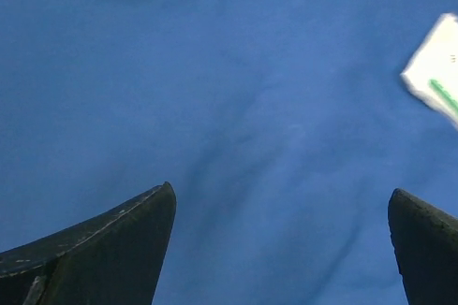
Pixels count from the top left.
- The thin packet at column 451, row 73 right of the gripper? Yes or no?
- Yes
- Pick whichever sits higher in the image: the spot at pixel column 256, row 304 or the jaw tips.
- The jaw tips
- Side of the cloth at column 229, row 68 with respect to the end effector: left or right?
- Left
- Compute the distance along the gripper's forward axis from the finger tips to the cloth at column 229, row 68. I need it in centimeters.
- Approx. 9.7 cm
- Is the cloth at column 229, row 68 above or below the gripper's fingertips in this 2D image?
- Above
